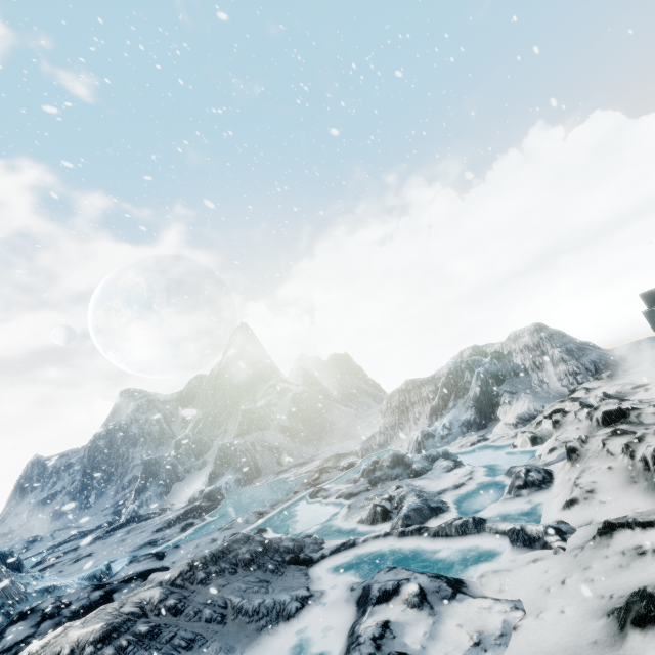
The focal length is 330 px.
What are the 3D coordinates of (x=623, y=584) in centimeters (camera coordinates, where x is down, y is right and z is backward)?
(345, 397, -439)

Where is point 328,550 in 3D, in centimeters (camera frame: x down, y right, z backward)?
(722, 2, -1062)

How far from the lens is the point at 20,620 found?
1162 centimetres

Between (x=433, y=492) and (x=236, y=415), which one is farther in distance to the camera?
(x=236, y=415)

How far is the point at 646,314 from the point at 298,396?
151 ft

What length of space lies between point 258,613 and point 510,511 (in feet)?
23.7

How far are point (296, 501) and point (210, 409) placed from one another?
50359mm

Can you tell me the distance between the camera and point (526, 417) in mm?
19078

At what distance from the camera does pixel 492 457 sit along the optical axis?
15953mm

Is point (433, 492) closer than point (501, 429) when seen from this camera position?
Yes

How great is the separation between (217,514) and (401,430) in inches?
687

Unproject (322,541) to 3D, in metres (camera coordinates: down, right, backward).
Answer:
(7.58, -0.16, -11.58)

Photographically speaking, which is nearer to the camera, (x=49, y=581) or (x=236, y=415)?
(x=49, y=581)

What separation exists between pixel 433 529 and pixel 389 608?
357 cm

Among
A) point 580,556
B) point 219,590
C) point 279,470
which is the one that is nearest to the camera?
point 580,556

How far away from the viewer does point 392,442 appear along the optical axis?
29.5 meters

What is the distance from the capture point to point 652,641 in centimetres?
328

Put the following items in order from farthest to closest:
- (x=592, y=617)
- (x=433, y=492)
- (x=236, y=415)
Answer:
(x=236, y=415) > (x=433, y=492) > (x=592, y=617)

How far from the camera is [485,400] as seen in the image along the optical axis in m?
23.2

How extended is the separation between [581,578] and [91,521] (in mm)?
77613

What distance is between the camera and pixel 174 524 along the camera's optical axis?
27.0 meters

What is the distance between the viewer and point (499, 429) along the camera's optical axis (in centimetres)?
1964

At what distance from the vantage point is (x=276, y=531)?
52.5 ft
